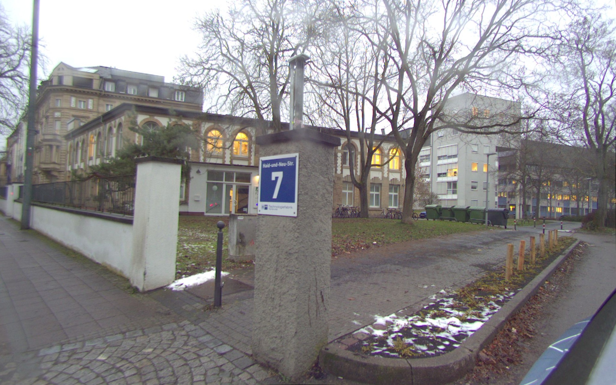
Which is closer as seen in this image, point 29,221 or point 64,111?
point 29,221

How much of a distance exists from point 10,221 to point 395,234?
17674mm

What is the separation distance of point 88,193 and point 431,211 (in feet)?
86.0

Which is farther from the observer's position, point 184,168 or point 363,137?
point 363,137

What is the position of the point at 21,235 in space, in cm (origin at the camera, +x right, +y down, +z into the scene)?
(-941, 149, 1060)

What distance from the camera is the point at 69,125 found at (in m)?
36.7

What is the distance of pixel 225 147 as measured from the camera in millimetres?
25740

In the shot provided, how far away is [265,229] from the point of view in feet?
42.4

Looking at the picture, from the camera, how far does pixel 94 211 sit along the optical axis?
6768 mm

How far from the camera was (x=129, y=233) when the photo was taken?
5.24m

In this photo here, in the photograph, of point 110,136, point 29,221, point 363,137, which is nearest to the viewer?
point 29,221

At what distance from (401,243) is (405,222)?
617 cm

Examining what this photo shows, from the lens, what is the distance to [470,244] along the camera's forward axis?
1016cm

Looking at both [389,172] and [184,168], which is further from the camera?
[389,172]

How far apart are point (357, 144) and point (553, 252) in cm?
2155

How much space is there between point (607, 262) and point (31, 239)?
55.5 feet

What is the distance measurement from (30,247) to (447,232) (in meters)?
14.6

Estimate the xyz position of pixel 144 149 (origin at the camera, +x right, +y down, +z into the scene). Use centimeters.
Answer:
(-906, -212, 1812)

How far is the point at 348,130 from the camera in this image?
935 inches

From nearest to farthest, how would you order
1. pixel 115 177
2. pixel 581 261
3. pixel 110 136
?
pixel 115 177, pixel 581 261, pixel 110 136

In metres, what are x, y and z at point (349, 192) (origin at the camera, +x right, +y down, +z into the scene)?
(4.29, 0.32, 30.15)

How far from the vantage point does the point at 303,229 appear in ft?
42.1

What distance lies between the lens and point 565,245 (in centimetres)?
1110
